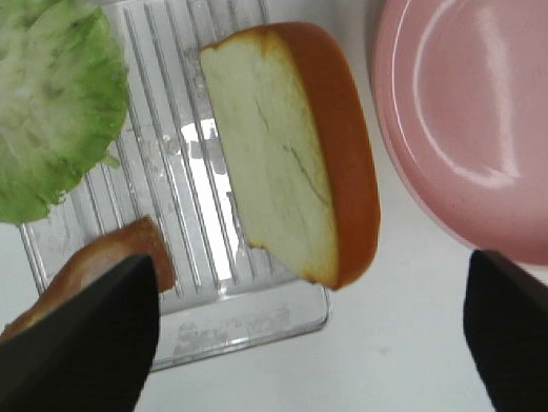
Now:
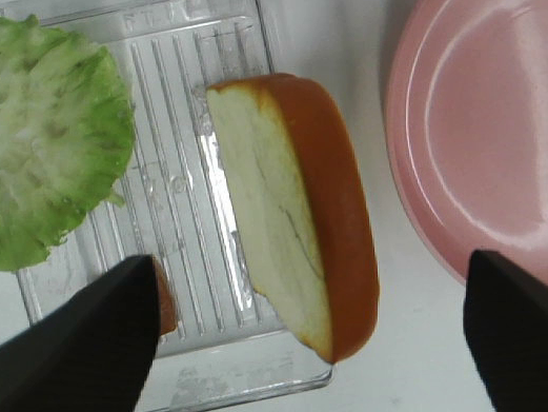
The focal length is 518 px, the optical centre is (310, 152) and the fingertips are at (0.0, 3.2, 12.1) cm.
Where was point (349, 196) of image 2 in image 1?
[353, 126]
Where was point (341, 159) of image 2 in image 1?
[345, 92]
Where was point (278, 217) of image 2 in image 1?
[281, 158]
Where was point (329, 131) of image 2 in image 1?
[334, 67]
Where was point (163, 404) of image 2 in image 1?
[166, 354]
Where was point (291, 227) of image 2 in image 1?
[297, 163]
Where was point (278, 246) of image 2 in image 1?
[280, 188]
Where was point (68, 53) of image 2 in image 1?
[66, 12]
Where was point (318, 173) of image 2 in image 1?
[325, 105]
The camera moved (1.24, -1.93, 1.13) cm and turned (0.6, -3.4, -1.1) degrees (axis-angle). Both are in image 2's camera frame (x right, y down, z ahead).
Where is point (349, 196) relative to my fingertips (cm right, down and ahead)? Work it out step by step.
In image 1: (353, 126)
Lens distortion: small
With the camera's turn undone = (353, 126) rotated by (-0.6, 3.4, 1.1) degrees = (385, 132)
Parallax in y = 132 - 196 = -64 px
Pixels from centre = 132 - 152 = -20 px
Depth = (focal length * move down - pixels from centre * move ahead) / parallax = (518 * (-1.93) - (-20) * 1.13) / (-64) = (-999.74 - (-22.6)) / (-64) = -977.14 / (-64) = 15.3 cm
Right of the camera = (x - centre x) * depth / focal length = (349 - 310) * 15.3 / 518 = 1.2 cm
Down from the camera = (y - centre y) * depth / focal length = (196 - 152) * 15.3 / 518 = 1.3 cm
Offset = (right, down, depth) - fingertips = (1.2, 1.3, 15.3) - (0.0, 3.2, 12.1) = (1.2, -1.9, 3.2) cm
Between the fingers? no
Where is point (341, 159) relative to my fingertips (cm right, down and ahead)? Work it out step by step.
In image 1: (345, 92)
Lens distortion: small
With the camera's turn undone = (345, 92) rotated by (-0.6, 3.4, 1.1) degrees = (377, 98)
Parallax in y = 98 - 159 = -61 px
Pixels from centre = 98 - 152 = -54 px
Depth = (focal length * move down - pixels from centre * move ahead) / parallax = (518 * (-1.93) - (-54) * 1.13) / (-61) = (-999.74 - (-61.02)) / (-61) = -938.72 / (-61) = 15.4 cm
Right of the camera = (x - centre x) * depth / focal length = (341 - 310) * 15.4 / 518 = 0.9 cm
Down from the camera = (y - centre y) * depth / focal length = (159 - 152) * 15.4 / 518 = 0.2 cm
Offset = (right, down, depth) - fingertips = (0.9, 0.2, 15.4) - (0.0, 3.2, 12.1) = (0.9, -3.0, 3.3) cm
Between the fingers? no
